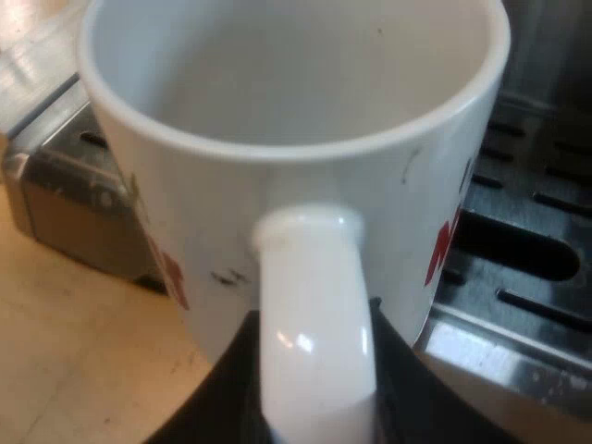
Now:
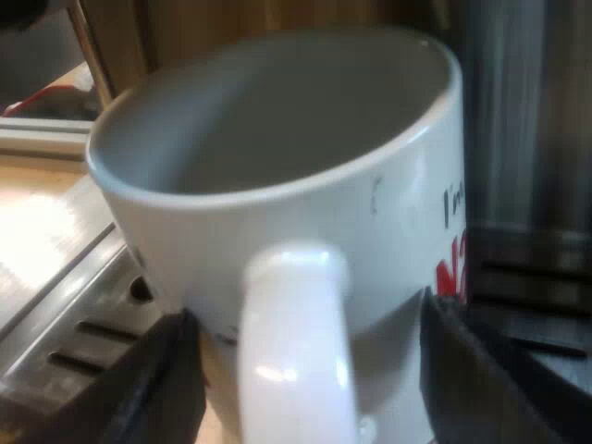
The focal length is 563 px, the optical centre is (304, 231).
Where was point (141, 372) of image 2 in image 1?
on the gripper
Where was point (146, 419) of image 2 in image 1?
on the gripper
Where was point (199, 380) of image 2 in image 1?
on the gripper
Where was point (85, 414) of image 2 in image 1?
on the gripper
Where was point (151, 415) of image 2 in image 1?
on the gripper
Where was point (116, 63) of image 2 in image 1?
out of view
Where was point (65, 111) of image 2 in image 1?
out of view
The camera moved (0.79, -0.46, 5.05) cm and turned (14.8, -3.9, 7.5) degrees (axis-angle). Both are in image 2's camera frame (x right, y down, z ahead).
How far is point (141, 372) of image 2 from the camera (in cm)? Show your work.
Match in image 1: it moves with the camera, so can't triangulate
Depth by eye ≈ 8.7 cm
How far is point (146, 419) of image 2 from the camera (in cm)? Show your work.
Match in image 1: it moves with the camera, so can't triangulate
Depth by eye ≈ 8.3 cm
